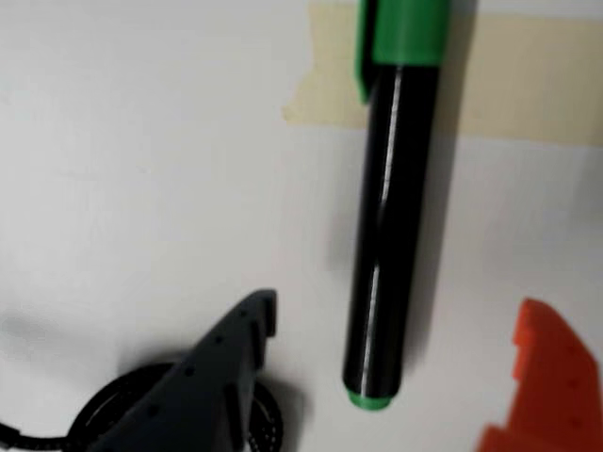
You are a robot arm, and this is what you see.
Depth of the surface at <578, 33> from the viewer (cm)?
18.5 centimeters

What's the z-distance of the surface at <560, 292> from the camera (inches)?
8.2 inches

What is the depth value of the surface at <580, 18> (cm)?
18.4 centimeters

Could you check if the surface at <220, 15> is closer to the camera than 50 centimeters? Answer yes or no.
Yes

